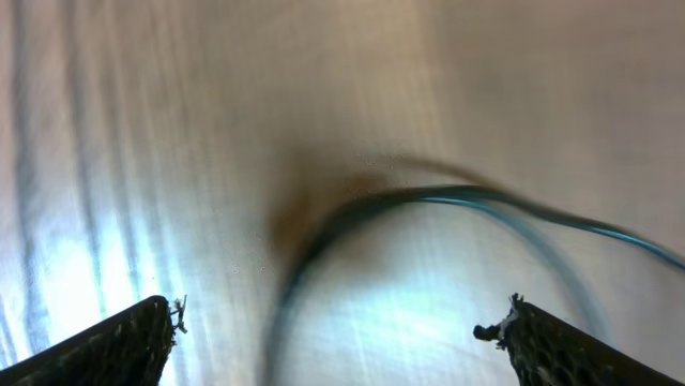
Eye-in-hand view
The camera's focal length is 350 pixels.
Seen from the camera, the point at (162, 84) lies at a depth of 13.9 centimeters.
A string stretched from the point at (153, 119) to the point at (23, 324) would measure 9.8 centimeters.
From the lens, the point at (633, 343) is about 17.6 centimeters away.
